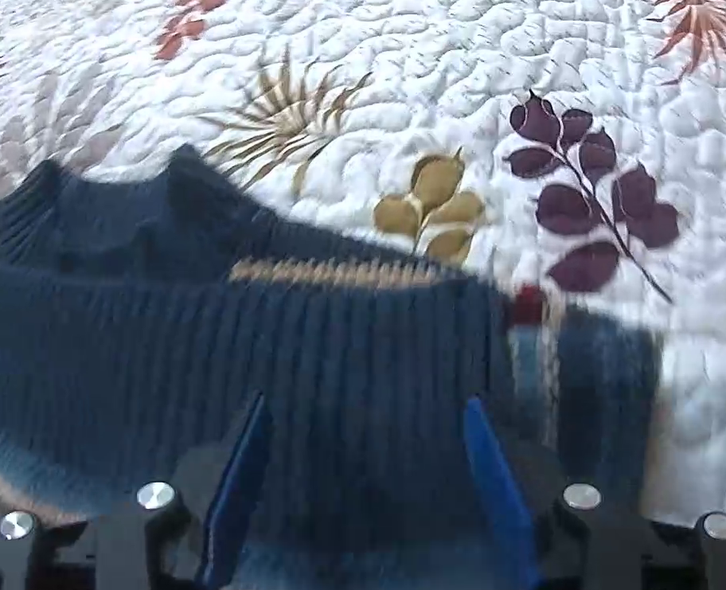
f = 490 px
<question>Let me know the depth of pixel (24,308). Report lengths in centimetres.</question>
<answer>18.2 centimetres</answer>
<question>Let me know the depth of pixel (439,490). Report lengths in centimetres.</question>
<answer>13.3 centimetres</answer>
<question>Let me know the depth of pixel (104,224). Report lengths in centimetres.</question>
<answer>21.7 centimetres</answer>
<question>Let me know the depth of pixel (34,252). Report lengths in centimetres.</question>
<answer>22.5 centimetres</answer>
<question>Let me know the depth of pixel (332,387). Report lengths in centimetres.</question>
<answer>14.5 centimetres</answer>
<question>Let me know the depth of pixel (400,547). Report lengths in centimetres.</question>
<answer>13.3 centimetres</answer>
